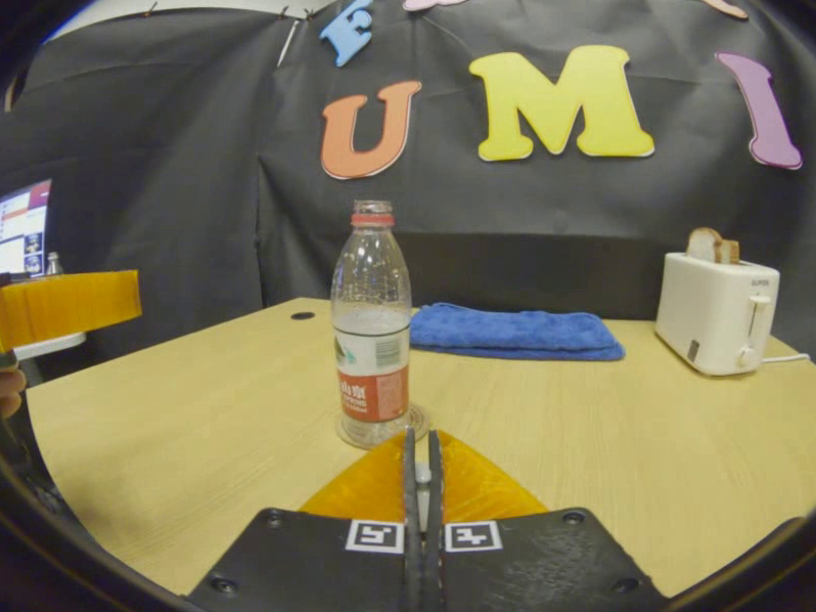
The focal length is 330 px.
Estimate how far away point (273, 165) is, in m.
0.896
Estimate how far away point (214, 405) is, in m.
0.318
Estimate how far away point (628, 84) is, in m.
0.438
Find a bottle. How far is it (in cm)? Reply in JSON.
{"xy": [372, 323], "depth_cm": 23.8}
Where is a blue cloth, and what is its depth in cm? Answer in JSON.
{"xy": [517, 332], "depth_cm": 50.9}
